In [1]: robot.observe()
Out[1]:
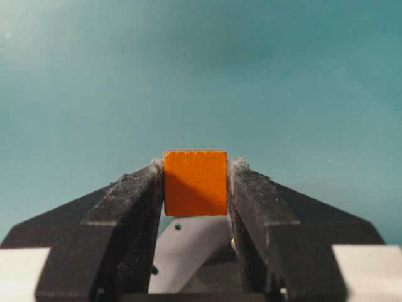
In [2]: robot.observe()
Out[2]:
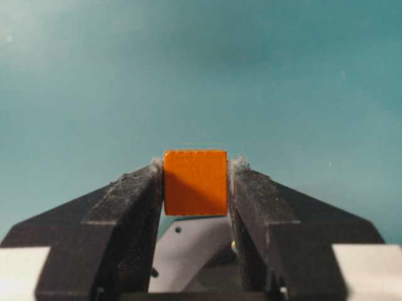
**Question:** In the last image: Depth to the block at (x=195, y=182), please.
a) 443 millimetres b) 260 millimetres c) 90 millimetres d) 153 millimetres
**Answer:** d) 153 millimetres

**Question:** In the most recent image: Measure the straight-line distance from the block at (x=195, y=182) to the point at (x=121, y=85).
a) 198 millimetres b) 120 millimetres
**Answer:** a) 198 millimetres

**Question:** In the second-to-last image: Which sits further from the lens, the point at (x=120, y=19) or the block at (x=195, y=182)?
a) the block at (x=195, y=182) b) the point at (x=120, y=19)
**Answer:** b) the point at (x=120, y=19)

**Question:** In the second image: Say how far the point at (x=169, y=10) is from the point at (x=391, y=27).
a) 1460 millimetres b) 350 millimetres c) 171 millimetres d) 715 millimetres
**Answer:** c) 171 millimetres

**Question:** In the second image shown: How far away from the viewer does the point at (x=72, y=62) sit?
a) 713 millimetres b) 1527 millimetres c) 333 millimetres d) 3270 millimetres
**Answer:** c) 333 millimetres

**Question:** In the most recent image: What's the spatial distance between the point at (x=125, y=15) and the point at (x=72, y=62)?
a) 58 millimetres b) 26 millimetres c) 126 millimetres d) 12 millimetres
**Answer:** a) 58 millimetres

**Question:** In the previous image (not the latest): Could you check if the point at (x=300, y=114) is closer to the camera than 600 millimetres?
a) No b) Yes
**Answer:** b) Yes

